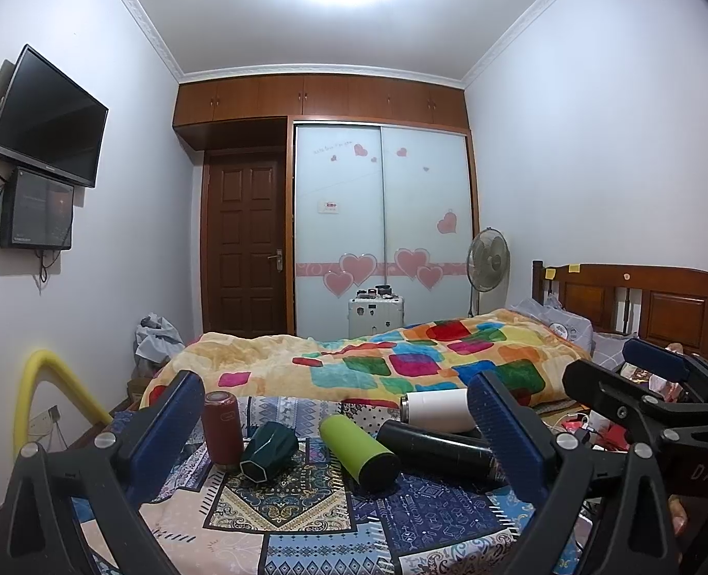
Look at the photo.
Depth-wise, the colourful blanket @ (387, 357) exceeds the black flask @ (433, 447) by 651 mm.
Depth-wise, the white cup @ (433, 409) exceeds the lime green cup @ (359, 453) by 114 mm.
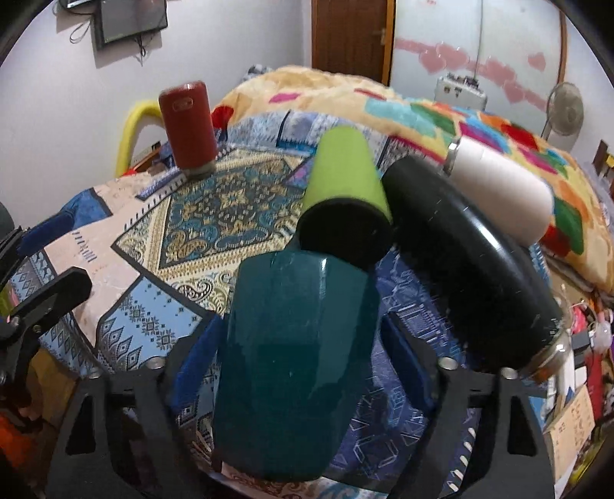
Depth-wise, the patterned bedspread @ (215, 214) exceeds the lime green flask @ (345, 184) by 83 mm.
